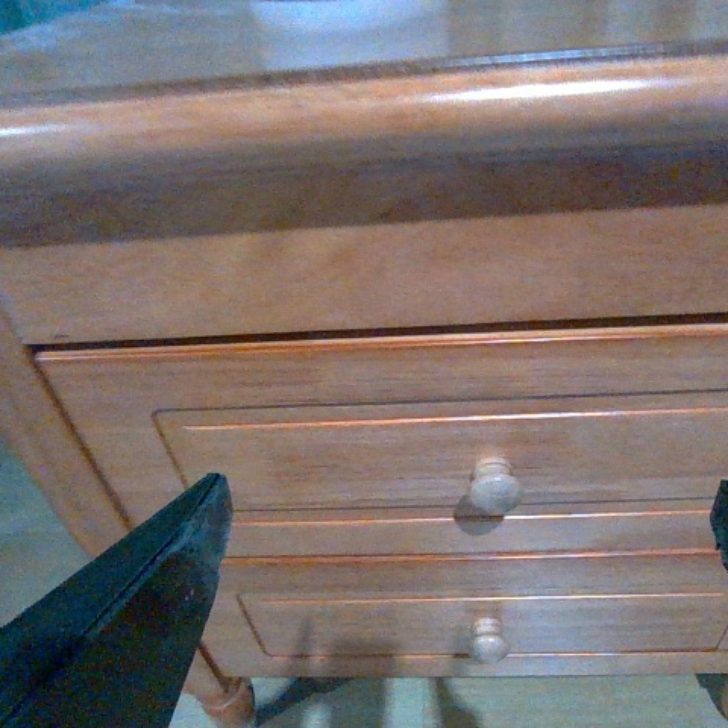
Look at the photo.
(1) What is the Euclidean distance from the gripper fingertips to the small round knob at pixel [496, 489]? Reply in plain English.
Solution: 156 millimetres away.
